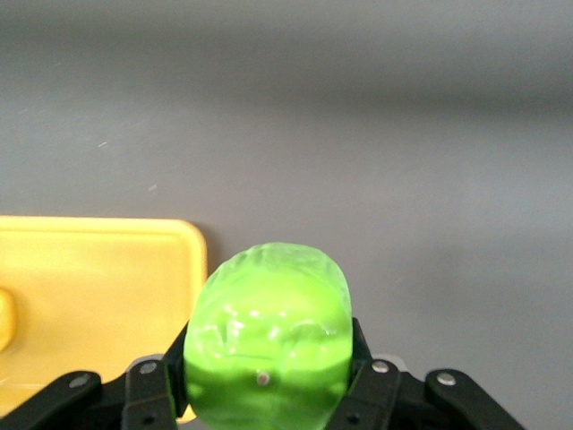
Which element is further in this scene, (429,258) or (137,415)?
(429,258)

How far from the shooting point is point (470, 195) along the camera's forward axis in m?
0.425

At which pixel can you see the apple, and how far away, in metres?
(268, 337), 0.110 metres

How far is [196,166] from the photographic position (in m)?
0.425

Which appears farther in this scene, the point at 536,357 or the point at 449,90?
the point at 536,357

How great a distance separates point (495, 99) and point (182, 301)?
18.07 inches

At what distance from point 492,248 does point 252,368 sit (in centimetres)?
42.1

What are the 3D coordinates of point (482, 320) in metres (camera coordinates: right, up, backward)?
(0.251, -0.135, -0.445)

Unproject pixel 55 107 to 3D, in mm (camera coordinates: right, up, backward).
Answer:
(-285, 132, -418)

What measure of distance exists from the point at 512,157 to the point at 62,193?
0.559m

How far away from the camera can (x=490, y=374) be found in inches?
17.92

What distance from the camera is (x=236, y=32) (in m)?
0.404

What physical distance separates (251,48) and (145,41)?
0.126 metres

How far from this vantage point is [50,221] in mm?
418

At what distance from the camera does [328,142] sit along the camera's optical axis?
41.9cm

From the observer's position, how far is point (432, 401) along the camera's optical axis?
102mm

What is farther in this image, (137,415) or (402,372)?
(402,372)

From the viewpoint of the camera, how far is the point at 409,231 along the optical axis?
1.416ft
